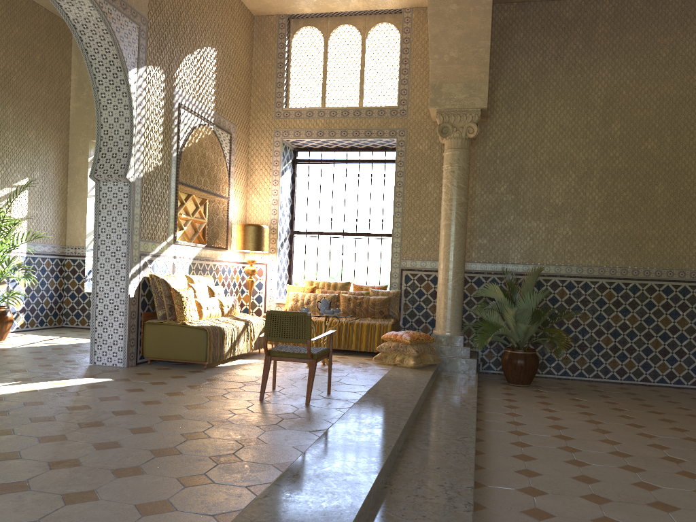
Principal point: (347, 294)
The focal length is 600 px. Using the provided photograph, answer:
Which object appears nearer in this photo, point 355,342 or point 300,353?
point 300,353

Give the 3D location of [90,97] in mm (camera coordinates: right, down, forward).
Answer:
(-6745, -5168, 15780)

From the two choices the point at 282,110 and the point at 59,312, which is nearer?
the point at 282,110

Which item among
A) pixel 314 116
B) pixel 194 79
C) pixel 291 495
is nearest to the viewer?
pixel 291 495

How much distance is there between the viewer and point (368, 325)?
12.9 meters

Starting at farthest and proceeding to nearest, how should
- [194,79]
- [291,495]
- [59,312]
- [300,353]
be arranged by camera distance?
[59,312] > [194,79] > [300,353] > [291,495]

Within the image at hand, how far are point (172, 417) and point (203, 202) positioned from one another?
7271mm

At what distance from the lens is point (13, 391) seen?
789 cm

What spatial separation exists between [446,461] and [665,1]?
38.5 feet

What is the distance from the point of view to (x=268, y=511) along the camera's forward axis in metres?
4.29

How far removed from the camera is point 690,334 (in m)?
12.8

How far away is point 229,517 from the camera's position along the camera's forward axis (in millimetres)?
4149

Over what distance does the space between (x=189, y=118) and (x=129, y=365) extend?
16.3 feet

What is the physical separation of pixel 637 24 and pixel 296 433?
11.9 m

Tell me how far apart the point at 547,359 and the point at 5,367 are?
10643mm

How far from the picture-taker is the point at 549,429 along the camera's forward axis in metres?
8.68

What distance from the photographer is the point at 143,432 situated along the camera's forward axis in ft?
20.3

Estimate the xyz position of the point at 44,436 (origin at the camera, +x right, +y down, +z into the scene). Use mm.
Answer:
(-2967, 1389, 5883)

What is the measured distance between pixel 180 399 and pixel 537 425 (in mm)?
5131

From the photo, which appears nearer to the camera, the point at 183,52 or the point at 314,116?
the point at 183,52

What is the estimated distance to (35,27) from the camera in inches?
573

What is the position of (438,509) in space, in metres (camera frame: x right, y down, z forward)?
(0.75, 1.77, 4.96)

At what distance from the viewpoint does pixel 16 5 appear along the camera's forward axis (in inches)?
550
